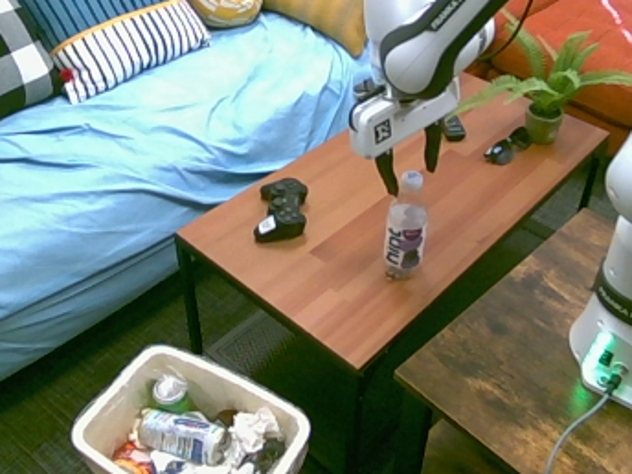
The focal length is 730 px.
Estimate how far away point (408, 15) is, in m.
0.969
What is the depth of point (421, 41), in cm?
86.1
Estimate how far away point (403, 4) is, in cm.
96.1
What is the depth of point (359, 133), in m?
1.039
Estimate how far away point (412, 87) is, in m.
0.890
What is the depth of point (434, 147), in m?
1.149
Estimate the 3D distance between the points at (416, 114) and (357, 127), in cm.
10.3
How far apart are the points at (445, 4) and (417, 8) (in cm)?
13.9
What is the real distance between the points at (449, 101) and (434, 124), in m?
0.040
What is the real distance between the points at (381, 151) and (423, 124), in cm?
8.6
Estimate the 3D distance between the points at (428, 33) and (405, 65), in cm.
4.9
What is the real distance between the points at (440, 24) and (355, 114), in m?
0.228
